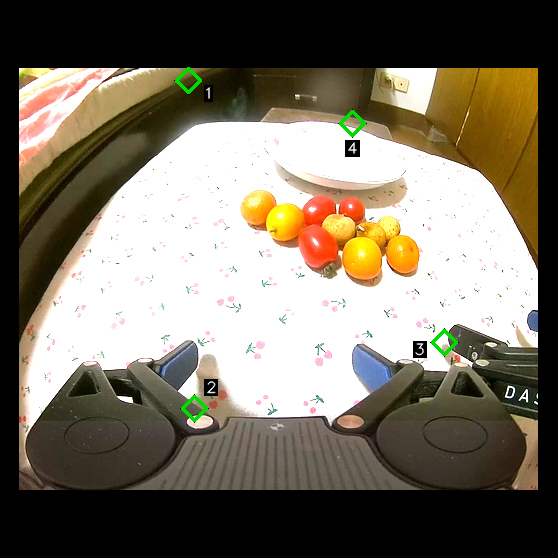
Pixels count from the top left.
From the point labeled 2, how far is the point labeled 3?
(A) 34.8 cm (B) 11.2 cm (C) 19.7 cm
C
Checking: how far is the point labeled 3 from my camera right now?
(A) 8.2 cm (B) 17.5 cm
B
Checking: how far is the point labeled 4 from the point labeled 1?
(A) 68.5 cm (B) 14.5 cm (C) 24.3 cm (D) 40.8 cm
D
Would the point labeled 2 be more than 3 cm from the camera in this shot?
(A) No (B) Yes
B
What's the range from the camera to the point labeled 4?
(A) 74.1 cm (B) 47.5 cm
B
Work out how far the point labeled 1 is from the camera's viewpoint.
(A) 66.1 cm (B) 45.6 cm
B
